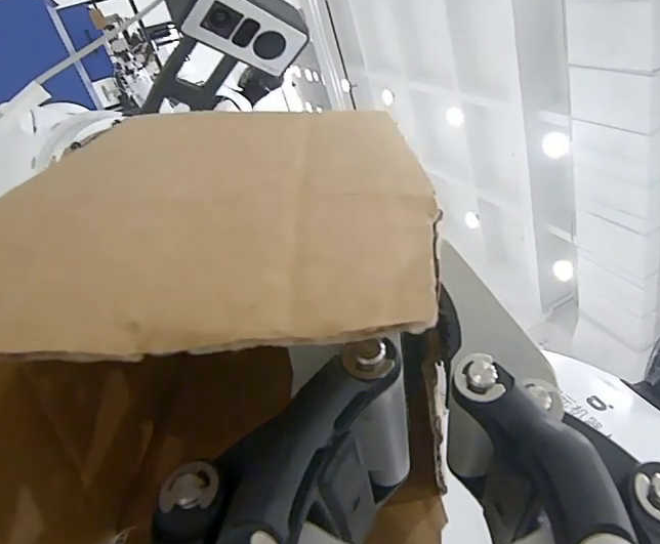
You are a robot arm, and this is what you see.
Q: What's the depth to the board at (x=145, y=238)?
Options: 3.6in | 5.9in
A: 3.6in
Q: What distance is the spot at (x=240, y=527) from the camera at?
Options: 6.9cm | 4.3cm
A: 6.9cm
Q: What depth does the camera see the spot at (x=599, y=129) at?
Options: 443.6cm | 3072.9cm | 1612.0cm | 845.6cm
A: 443.6cm
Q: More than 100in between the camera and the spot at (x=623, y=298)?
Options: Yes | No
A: Yes
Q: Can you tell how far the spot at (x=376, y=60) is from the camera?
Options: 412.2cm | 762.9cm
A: 762.9cm
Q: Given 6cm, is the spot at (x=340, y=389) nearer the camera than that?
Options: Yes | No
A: No
